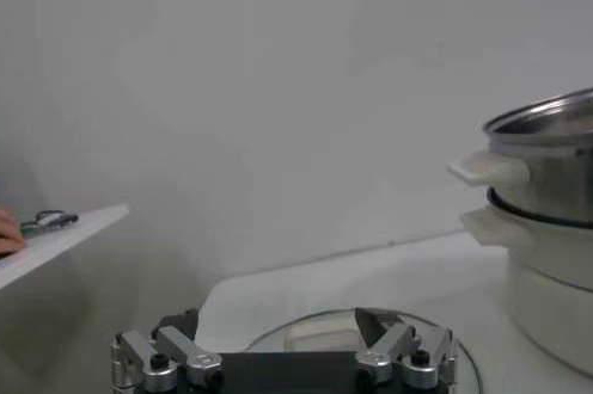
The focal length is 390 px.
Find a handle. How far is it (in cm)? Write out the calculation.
Pixel: (485, 168)
Edges: (448, 167), (527, 170)
Size in pixels = √((527 - 448)² + (170 - 167)²) = 79 px
Physical size ≈ 7.3 cm
Depth = focal length · physical size / size in pixels = 390 · 7.3 / 79 = 36.0 cm
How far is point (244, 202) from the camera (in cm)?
76.1
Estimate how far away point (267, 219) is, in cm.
76.2
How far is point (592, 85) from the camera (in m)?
0.61
